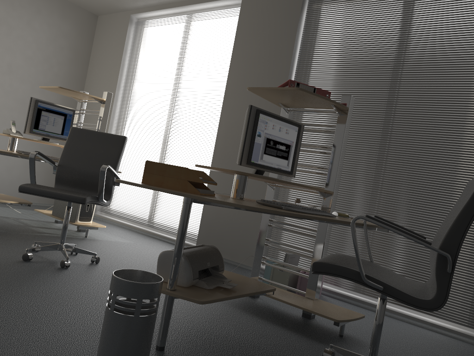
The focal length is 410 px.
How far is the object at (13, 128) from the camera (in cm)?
407.4
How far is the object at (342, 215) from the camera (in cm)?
267.1
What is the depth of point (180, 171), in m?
2.037
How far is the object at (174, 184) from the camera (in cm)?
206.6
